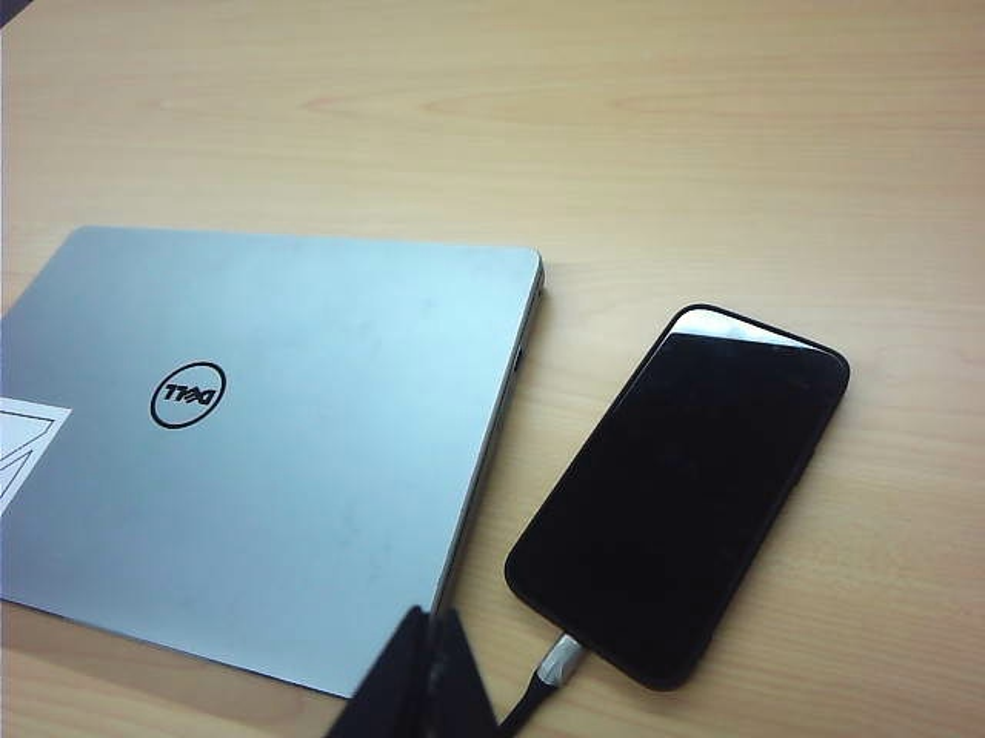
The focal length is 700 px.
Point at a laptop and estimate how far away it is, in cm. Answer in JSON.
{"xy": [271, 408], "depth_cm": 34.1}
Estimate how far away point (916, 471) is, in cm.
28.0
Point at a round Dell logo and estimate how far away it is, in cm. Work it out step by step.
Location: (186, 395)
Endpoints: (151, 413), (223, 377)
Size in the image = √((223 − 151)² + (413 − 377)²) = 80 px
Physical size ≈ 3.9 cm
Depth = focal length × physical size / size in the image = 700 × 3.9 / 80 = 34.1 cm
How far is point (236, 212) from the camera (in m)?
0.48
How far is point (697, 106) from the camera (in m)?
0.44
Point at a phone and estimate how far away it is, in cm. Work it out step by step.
Location: (634, 554)
Endpoints: (594, 431), (766, 533)
Size in the image = √((766 − 594)² + (533 − 431)²) = 200 px
Physical size ≈ 8.0 cm
Depth = focal length × physical size / size in the image = 700 × 8.0 / 200 = 28.0 cm
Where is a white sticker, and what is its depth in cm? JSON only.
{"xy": [28, 423], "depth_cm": 36.9}
